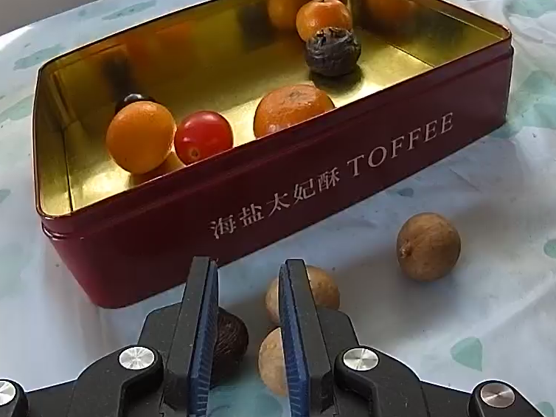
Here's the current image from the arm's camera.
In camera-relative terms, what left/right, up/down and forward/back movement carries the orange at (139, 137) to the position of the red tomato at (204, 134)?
Right: 3.4 centimetres, up: 0.1 centimetres, back: 0.5 centimetres.

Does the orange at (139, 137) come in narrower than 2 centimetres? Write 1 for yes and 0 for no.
0

